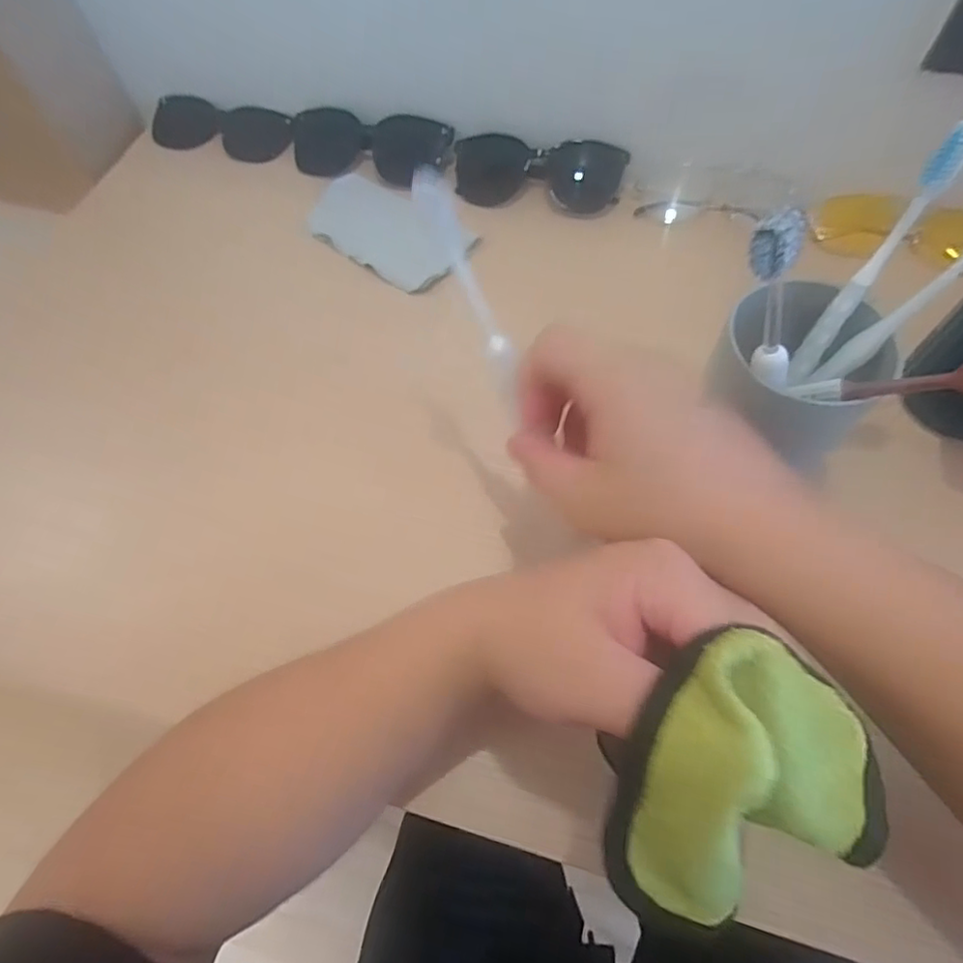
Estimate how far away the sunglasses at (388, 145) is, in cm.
48.9
